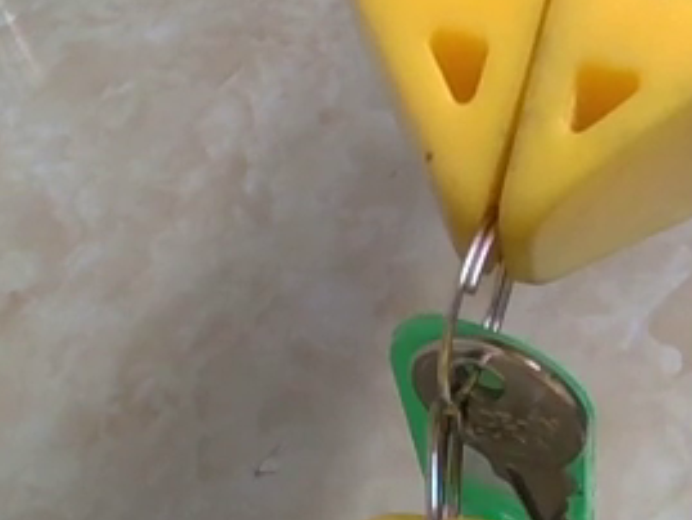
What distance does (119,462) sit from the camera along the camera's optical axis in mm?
389

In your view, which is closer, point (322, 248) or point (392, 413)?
point (392, 413)

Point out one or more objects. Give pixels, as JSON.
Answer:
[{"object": "key", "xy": [508, 441]}]

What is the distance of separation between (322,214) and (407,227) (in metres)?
0.041

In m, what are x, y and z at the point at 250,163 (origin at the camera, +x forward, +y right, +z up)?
(0.490, -0.045, 0.047)

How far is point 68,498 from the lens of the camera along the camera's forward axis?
15.10 inches

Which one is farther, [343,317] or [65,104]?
[65,104]

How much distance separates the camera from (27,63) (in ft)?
1.920

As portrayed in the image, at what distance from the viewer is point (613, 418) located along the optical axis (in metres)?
0.358

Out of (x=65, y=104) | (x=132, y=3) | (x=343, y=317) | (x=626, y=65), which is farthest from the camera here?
(x=132, y=3)

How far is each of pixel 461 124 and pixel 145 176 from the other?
0.429 metres

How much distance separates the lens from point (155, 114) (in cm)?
53.0

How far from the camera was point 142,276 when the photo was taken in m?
0.453

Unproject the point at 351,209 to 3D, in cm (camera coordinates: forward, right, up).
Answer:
(45.6, 0.3, 2.3)

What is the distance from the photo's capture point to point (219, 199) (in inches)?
18.77

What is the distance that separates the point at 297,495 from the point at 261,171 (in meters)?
0.175

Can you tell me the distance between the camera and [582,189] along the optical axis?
8.1 cm

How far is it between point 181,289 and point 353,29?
0.620ft
